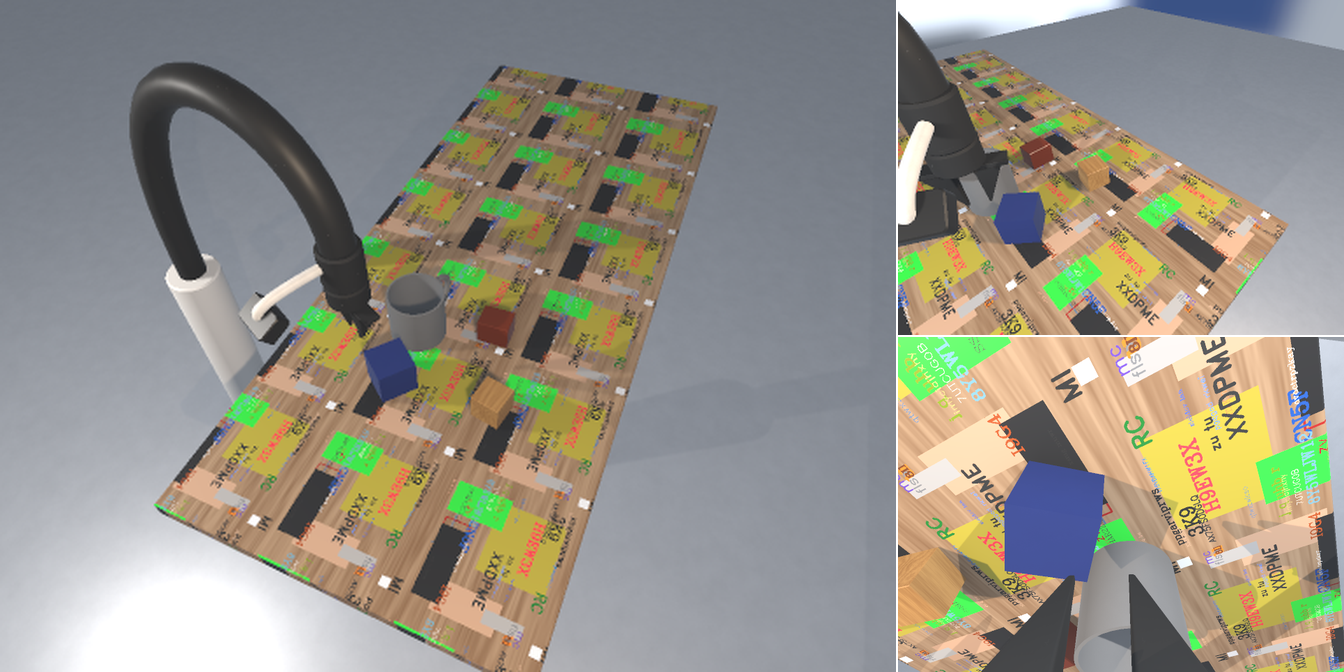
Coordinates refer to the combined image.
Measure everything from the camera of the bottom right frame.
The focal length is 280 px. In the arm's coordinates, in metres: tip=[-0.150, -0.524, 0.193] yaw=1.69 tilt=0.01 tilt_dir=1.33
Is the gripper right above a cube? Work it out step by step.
Cube: at (1053, 521)
Going straight down, the gripper lands at: (1106, 472)
Offset right in the image ≈ -0.031 m
Offset up in the image ≈ -0.002 m
Image right, in the arm's axes = (cos(yaw), sin(yaw)) = (cos(1.69), sin(1.69)) = (-0.119, 0.993)
Image up, in the arm's axes = (-sin(yaw), cos(yaw)) = (-0.993, -0.119)
Move = offset right × image right + offset up × image up = -0.031 × (-0.119, 0.993) + (-0.002) × (-0.993, -0.119) = (0.006, -0.031) m
New position = tip + move = (-0.150, -0.524) + (0.006, -0.031) = (-0.144, -0.555) m
Distance to move = √(0.006² + (-0.031)²) = 0.032 m
Lined up (within 0.02 m)? 0.032 ≥ 0.02, so no
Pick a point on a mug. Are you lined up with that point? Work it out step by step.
Mug: at (1113, 603)
Going straight down, the gripper lands at: (1106, 472)
Offset right in the image ≈ 0.003 m
Offset up in the image ≈ -0.070 m
Image right, in the arm's axes = (cos(yaw), sin(yaw)) = (cos(1.69), sin(1.69)) = (-0.119, 0.993)
Image up, in the arm's axes = (-sin(yaw), cos(yaw)) = (-0.993, -0.119)
Move = offset right × image right + offset up × image up = 0.003 × (-0.119, 0.993) + (-0.070) × (-0.993, -0.119) = (0.069, 0.011) m
New position = tip + move = (-0.150, -0.524) + (0.069, 0.011) = (-0.081, -0.513) m
Distance to move = √(0.069² + 0.011²) = 0.070 m
Lined up (within 0.02 m)? 0.070 ≥ 0.02, so no
